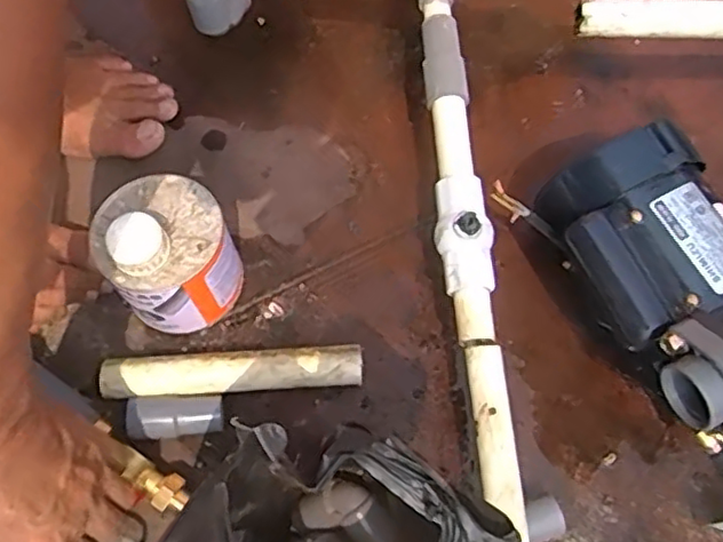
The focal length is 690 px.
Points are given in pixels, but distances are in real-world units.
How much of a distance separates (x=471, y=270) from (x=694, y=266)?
0.15 metres

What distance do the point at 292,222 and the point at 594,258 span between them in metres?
0.27

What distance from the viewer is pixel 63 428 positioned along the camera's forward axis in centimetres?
42.2

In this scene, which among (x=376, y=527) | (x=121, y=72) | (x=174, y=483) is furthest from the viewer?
(x=121, y=72)

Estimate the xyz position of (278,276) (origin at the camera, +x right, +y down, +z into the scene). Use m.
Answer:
(-0.074, 0.005, 0.611)

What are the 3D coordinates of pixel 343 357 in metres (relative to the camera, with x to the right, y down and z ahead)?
(-0.014, 0.069, 0.551)

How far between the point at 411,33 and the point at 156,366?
0.40 metres

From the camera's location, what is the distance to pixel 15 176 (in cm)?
28.4

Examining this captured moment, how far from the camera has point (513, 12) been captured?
732 mm

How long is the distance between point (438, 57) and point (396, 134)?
0.13 meters

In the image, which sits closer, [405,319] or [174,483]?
[174,483]

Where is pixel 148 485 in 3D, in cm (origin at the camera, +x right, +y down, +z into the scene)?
(-16.2, 16.2, 52.0)

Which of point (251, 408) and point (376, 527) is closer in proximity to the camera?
point (376, 527)

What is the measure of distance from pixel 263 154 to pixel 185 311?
0.591ft

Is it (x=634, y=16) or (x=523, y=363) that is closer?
(x=634, y=16)

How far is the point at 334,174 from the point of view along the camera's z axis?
0.65m

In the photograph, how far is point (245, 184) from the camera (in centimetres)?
64.2

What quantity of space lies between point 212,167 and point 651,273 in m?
0.40

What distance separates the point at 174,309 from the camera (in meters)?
0.55

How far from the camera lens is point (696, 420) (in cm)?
42.2

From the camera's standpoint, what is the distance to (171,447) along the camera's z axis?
55.5 cm

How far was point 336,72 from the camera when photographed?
71.0 cm

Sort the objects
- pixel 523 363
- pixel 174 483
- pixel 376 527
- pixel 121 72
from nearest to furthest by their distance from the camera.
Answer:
pixel 376 527 → pixel 174 483 → pixel 523 363 → pixel 121 72
